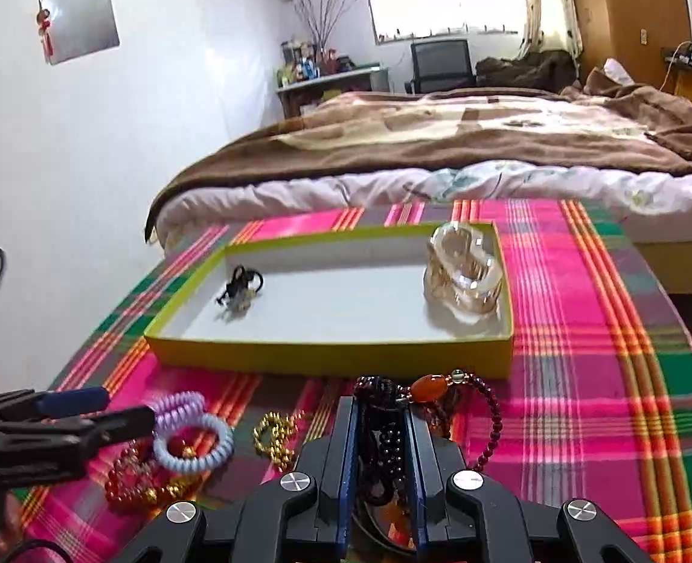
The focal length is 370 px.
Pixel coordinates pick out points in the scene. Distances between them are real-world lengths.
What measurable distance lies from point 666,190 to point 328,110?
3.607ft

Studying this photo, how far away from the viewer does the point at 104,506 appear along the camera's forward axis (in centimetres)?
17.6

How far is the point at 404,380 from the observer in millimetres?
222

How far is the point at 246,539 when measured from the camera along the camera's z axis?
5.8 centimetres

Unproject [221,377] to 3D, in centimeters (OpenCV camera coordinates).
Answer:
(-9.5, 7.1, 26.4)

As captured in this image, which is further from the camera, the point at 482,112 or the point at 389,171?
the point at 482,112

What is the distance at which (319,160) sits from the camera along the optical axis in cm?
90.1

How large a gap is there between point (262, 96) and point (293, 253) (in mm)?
2407

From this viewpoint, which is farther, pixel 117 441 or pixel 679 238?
pixel 679 238

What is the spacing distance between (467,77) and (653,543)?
283.1 cm

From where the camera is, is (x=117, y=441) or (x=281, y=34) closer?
(x=117, y=441)

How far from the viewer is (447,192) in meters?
0.66

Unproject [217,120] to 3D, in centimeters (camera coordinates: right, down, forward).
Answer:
(-76.3, -95.5, 195.8)

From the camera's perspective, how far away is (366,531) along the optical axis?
5.34 inches

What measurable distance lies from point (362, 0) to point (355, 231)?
2932 mm

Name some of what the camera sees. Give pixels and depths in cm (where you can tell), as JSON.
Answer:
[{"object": "yellow-rimmed tray", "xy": [331, 354], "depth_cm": 22.3}, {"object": "dark beaded bracelet", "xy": [379, 443]}]

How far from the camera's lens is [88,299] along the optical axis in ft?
4.09

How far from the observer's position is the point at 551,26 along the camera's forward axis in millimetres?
1903
